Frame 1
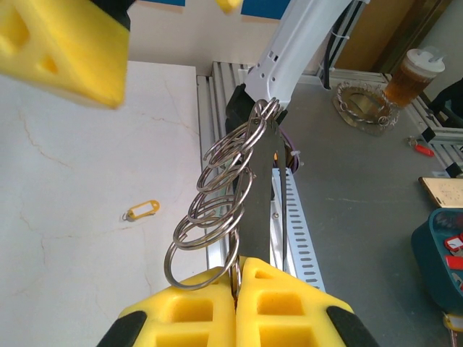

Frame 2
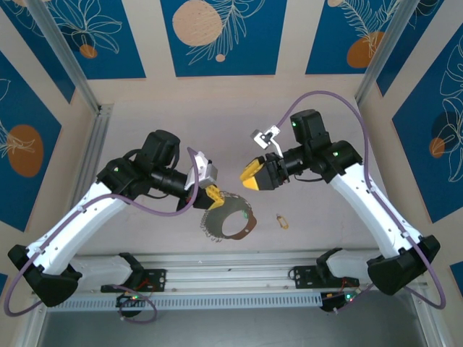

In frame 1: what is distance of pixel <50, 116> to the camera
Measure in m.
approximately 0.526 metres
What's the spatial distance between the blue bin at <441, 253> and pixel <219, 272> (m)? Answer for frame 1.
approximately 0.469 metres
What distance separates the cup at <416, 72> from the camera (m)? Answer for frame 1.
approximately 0.662 metres
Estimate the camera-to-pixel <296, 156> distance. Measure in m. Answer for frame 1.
approximately 0.569 metres
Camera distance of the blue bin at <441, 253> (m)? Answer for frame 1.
approximately 0.417 metres
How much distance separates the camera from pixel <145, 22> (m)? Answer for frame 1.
approximately 0.630 metres
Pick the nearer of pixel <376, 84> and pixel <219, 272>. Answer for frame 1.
pixel <219, 272>
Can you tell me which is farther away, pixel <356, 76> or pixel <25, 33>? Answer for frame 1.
pixel <356, 76>
